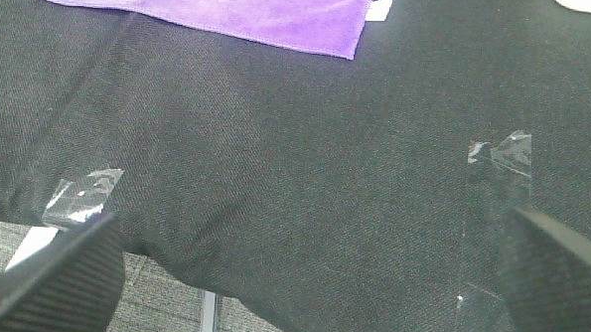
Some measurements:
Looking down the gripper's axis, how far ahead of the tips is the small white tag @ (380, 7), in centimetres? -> Around 36.8 centimetres to go.
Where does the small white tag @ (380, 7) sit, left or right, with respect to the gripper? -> Right, that's it.
